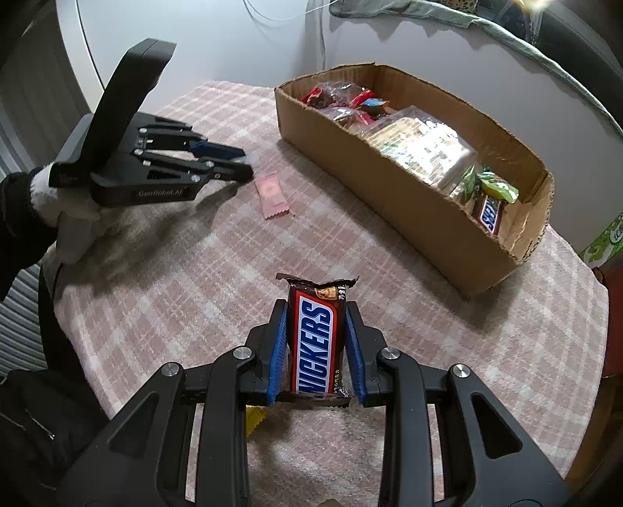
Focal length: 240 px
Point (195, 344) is 0.0 centimeters above the work surface.
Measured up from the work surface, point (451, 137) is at 4.6 centimeters.
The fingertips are 2.3 centimeters off the work surface.
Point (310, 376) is 4.3 centimeters above the work surface.
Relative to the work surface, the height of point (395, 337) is 0.0 centimeters.
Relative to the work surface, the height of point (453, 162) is 3.9 centimeters.
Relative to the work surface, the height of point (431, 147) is 4.2 centimeters.
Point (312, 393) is 4.1 centimeters above the work surface.
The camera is 15.3 centimeters above the work surface.
